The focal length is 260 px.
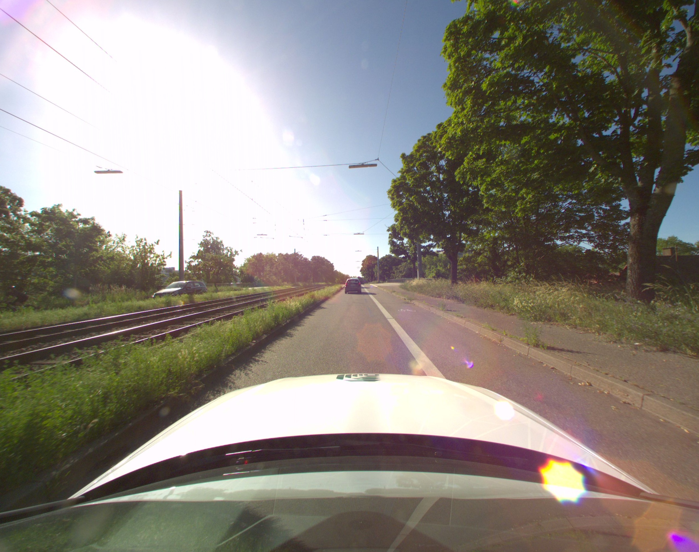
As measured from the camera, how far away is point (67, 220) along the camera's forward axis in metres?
15.8

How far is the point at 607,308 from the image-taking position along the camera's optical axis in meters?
6.07

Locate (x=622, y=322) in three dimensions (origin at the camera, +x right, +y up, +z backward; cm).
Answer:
(503, -89, -490)

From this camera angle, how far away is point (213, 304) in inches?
636

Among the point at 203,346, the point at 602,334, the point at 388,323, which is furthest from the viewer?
the point at 388,323

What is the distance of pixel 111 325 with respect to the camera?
8105mm

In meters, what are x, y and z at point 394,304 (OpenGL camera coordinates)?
(2.24, -1.67, -14.76)

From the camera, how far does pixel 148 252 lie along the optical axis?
30.3 metres

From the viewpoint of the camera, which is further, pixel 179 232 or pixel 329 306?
pixel 179 232

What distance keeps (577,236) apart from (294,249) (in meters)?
71.1

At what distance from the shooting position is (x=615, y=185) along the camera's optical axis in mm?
6168

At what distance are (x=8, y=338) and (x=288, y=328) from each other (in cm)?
714

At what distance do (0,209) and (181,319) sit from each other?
16.2 meters

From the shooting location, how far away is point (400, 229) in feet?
59.5

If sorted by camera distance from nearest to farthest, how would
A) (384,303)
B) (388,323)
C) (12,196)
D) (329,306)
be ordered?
(388,323) < (329,306) < (384,303) < (12,196)

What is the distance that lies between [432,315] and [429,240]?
11977mm

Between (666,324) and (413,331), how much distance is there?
15.7ft

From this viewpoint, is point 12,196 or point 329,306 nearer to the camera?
point 329,306

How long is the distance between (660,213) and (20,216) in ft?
96.2

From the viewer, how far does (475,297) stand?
11649 mm

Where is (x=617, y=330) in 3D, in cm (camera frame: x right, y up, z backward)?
(530, -111, -527)

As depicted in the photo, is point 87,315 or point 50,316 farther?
point 87,315

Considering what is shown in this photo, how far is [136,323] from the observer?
29.5 feet
